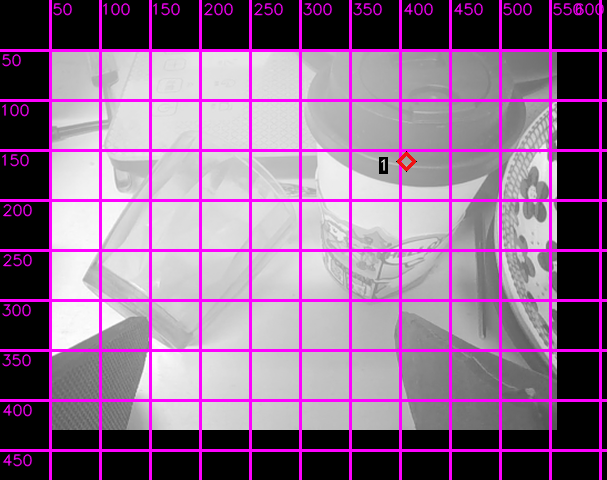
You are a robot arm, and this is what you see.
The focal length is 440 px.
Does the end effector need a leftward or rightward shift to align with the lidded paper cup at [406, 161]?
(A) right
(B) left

(A)

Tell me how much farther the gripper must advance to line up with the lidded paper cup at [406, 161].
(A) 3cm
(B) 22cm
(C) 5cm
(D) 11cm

(C)

